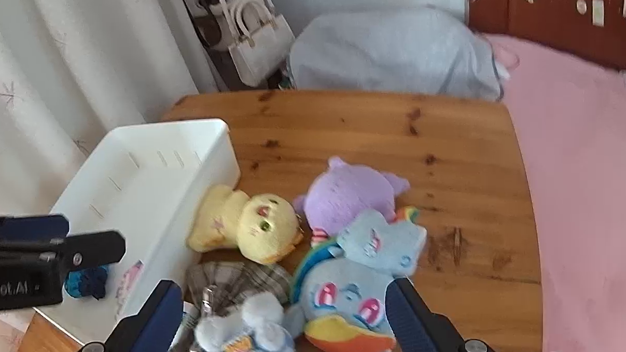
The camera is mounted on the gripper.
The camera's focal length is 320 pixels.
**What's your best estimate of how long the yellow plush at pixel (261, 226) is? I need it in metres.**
About 0.115 metres, I think.

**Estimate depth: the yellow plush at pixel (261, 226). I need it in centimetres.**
Somewhere near 31.5 centimetres.

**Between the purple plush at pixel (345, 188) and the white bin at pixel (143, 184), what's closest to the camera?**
The purple plush is closest.

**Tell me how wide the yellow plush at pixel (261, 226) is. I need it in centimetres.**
Maybe 5.9 centimetres.

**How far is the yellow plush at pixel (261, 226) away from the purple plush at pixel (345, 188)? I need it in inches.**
3.5 inches or so.

